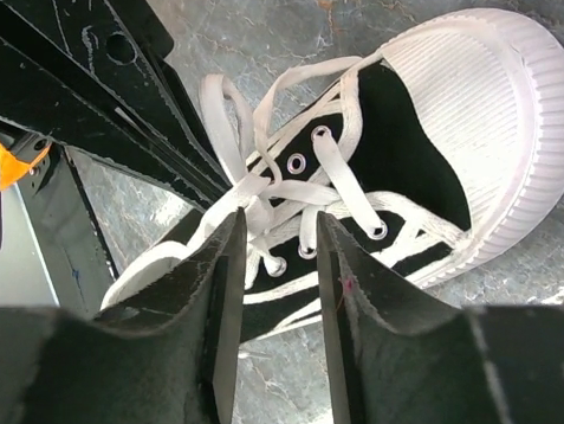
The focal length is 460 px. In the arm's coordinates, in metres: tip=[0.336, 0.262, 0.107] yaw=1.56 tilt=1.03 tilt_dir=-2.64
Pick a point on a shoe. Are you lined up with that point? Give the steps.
Shoe: at (443, 145)
Spot straight below the gripper: (350, 208)
Offset right in the picture ≈ 0.033 m
Offset up in the picture ≈ 0.024 m
Picture right, in the arm's axes = (cos(yaw), sin(yaw)) = (cos(1.56), sin(1.56)) = (0.011, 1.000)
Picture up, in the arm's axes = (-sin(yaw), cos(yaw)) = (-1.000, 0.011)
Move = offset right × picture right + offset up × picture up = 0.033 × (0.011, 1.000) + 0.024 × (-1.000, 0.011) = (-0.024, 0.033) m
Goal = tip + move = (0.336, 0.262) + (-0.024, 0.033) = (0.312, 0.295) m
Distance to move = √((-0.024)² + 0.033²) = 0.041 m
Lined up (within 0.02 m)? 0.041 ≥ 0.02, so no
